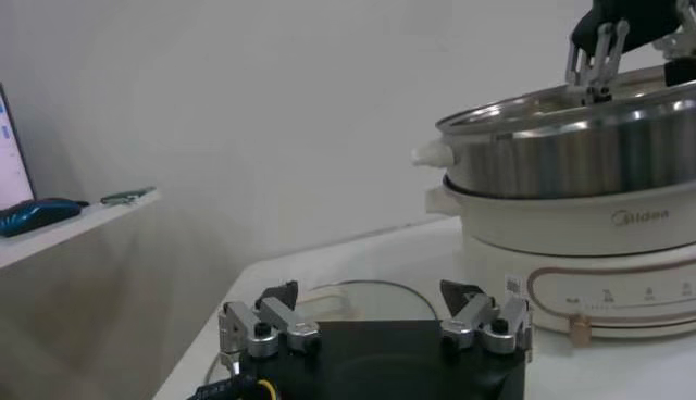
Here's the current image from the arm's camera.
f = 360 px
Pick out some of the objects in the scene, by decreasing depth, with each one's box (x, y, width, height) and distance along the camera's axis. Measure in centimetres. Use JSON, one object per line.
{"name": "computer monitor", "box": [0, 84, 35, 126], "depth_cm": 68.9}
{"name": "small green object", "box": [100, 186, 57, 19], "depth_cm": 57.6}
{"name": "blue computer mouse", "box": [0, 198, 87, 39], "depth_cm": 49.7}
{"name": "stainless steel steamer pot", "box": [437, 67, 259, 133], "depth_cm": 29.4}
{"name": "white electric cooker", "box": [413, 1, 283, 344], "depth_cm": 29.2}

